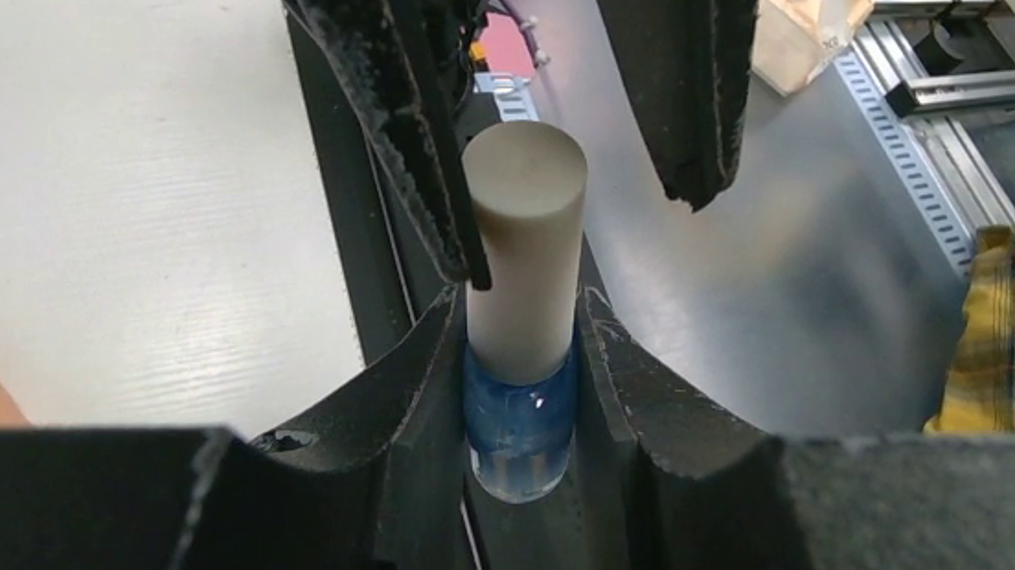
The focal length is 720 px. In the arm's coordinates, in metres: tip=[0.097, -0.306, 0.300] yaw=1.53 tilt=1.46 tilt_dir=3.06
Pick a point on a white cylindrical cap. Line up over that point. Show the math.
White cylindrical cap: at (523, 164)
Spot straight below the gripper: (351, 530)
Error right in the image ≈ -0.021 m (as if seen from straight overhead; perspective puts the point's pixel right of the landing spot)
Error up in the image ≈ -0.016 m (as if seen from straight overhead; perspective puts the point's pixel above the landing spot)
Image right, in the arm's axes = (cos(yaw), sin(yaw)) = (cos(1.53), sin(1.53)) = (0.041, 0.999)
Image up, in the arm's axes = (-sin(yaw), cos(yaw)) = (-0.999, 0.041)
Move = error right × image right + error up × image up = -0.021 × (0.041, 0.999) + (-0.016) × (-0.999, 0.041) = (0.015, -0.022) m
Goal = tip + move = (0.097, -0.306) + (0.015, -0.022) = (0.112, -0.328) m
Distance to move = √(0.015² + (-0.022)²) = 0.027 m
Already lined up (within 0.02 m)? 0.027 ≥ 0.02, so no
